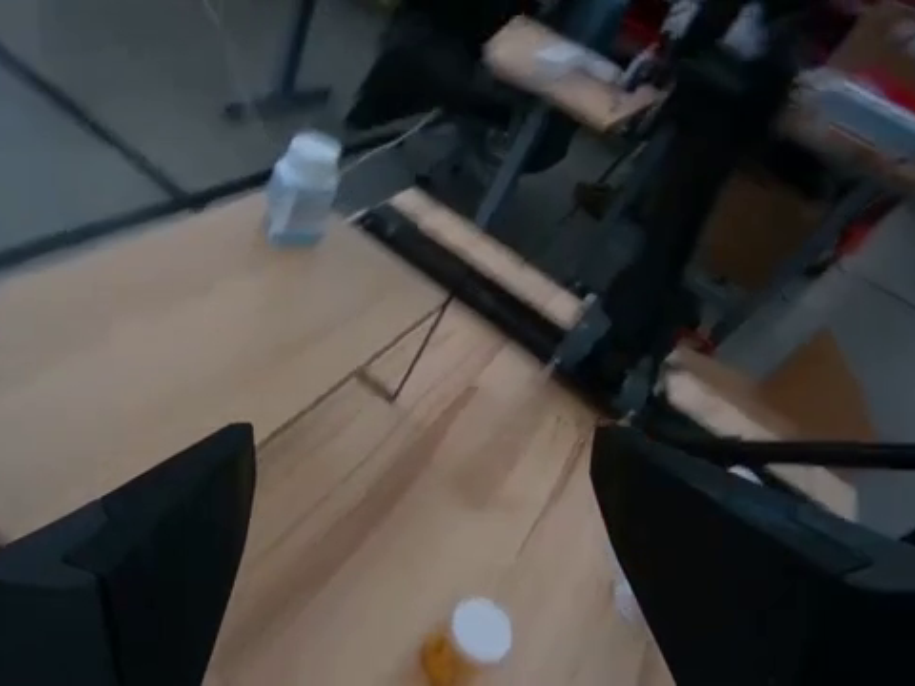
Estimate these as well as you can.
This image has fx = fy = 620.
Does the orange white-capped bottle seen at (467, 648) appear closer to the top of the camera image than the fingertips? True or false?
False.

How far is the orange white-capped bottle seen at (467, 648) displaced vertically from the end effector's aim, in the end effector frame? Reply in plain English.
The up/down offset of the orange white-capped bottle seen at (467, 648) from the tool axis, in the end effector's frame, is 28.0 cm down.

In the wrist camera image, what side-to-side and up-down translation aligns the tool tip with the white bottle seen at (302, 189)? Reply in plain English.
To aim the arm at the white bottle seen at (302, 189), jog it 7.1 cm to the left and 0.6 cm up.

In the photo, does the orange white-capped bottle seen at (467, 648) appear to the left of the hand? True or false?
False

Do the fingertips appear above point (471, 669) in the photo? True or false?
True.

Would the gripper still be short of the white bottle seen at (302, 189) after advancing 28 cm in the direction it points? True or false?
True

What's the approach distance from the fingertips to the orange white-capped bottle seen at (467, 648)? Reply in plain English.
Along the tool axis, the orange white-capped bottle seen at (467, 648) sits beyond the tool tip by 22.7 cm.

